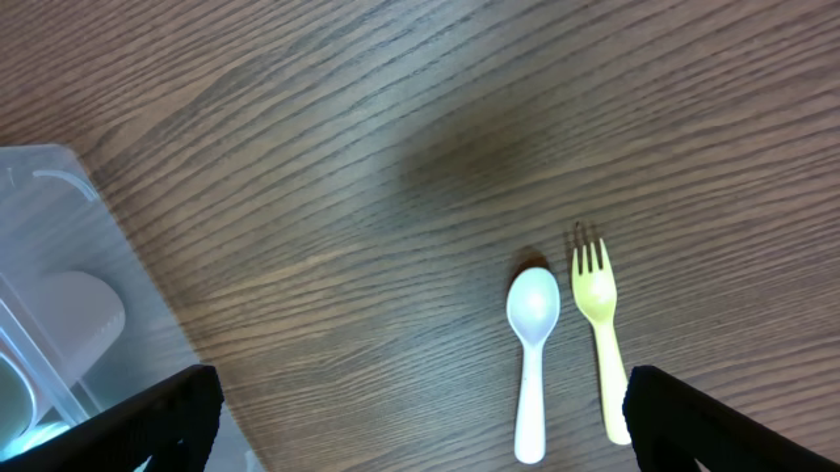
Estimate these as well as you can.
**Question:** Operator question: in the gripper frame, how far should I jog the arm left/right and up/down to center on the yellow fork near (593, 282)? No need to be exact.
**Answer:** right: 11 centimetres and down: 6 centimetres

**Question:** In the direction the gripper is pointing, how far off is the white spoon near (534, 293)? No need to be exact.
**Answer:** 15 centimetres

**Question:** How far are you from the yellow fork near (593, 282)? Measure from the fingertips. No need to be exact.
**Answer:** 20 centimetres

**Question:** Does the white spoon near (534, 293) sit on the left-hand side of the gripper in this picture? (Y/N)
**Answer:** N

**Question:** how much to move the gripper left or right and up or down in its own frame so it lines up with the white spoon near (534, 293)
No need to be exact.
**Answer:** right: 7 centimetres and down: 7 centimetres

